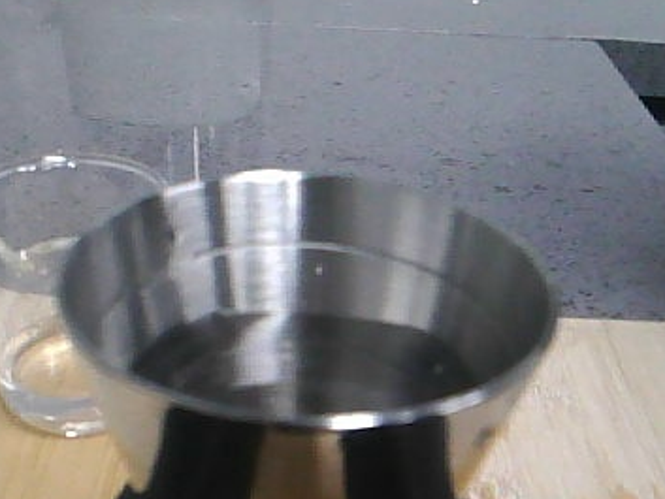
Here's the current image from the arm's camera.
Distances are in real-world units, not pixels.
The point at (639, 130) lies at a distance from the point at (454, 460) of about 46.6 cm.
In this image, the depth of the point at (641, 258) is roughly 37.9 cm.
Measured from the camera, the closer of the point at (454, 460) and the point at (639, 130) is the point at (454, 460).
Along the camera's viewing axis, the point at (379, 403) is 11.1 cm out.
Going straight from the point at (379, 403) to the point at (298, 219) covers 2.4 cm.
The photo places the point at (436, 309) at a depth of 10.7 cm.
